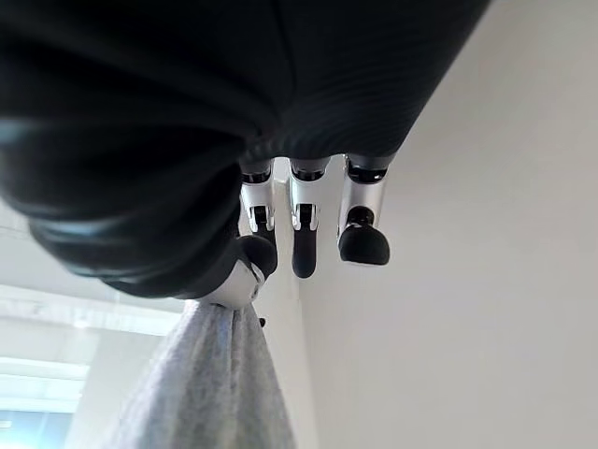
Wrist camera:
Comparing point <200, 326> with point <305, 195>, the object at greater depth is point <305, 195>.
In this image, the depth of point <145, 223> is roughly 6 cm.
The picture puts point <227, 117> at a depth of 6 cm.
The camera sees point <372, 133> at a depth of 9 cm.
